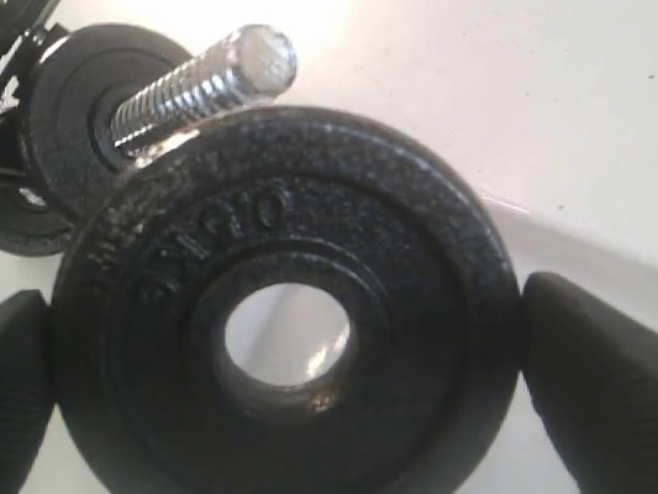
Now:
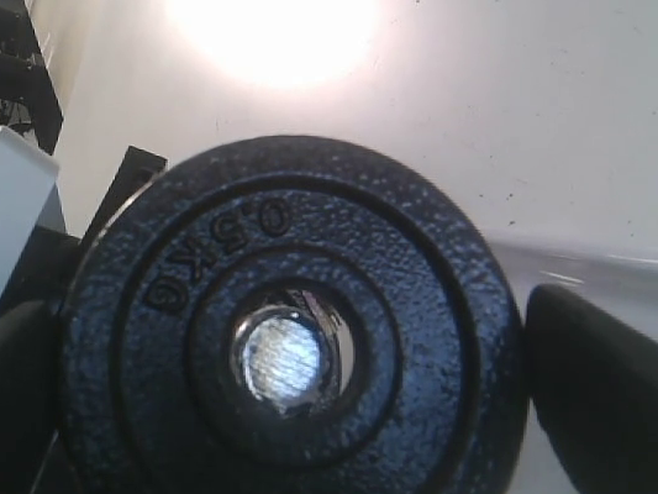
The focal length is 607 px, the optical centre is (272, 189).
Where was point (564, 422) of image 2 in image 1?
on the gripper
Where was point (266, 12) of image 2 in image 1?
out of view
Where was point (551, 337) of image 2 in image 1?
on the gripper
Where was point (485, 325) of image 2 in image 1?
moved
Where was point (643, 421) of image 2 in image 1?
on the gripper
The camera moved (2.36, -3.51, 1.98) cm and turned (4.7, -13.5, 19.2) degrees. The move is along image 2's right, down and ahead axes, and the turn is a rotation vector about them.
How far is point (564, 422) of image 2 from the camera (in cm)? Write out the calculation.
Same point in image 1: it moves with the camera, so can't triangulate
Estimated depth ≈ 9.8 cm
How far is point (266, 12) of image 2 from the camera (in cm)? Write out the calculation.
Same point in image 1: out of view, so can't triangulate
Estimated depth ≈ 44.6 cm
